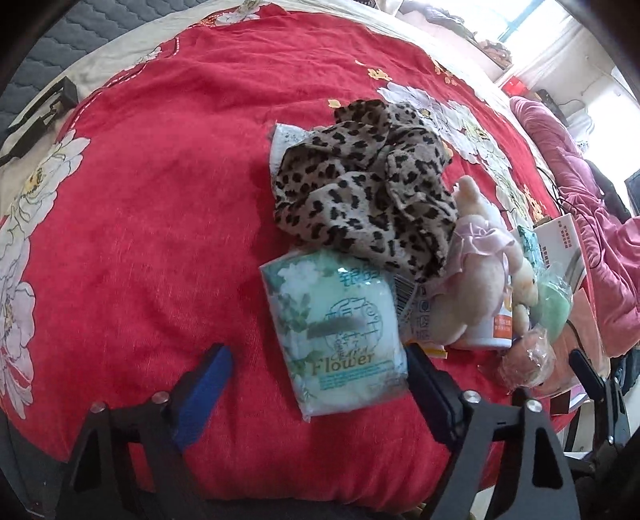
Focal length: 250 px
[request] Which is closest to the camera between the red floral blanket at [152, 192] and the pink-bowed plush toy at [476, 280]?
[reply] the pink-bowed plush toy
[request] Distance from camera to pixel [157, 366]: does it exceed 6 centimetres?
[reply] yes
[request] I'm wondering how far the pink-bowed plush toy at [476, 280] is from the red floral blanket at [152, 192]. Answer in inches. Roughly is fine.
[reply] 7 inches
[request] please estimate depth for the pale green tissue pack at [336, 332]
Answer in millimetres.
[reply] 98 millimetres
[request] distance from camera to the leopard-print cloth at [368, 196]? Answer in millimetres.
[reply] 97 millimetres
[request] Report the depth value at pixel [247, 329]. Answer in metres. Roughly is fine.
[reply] 0.11 metres
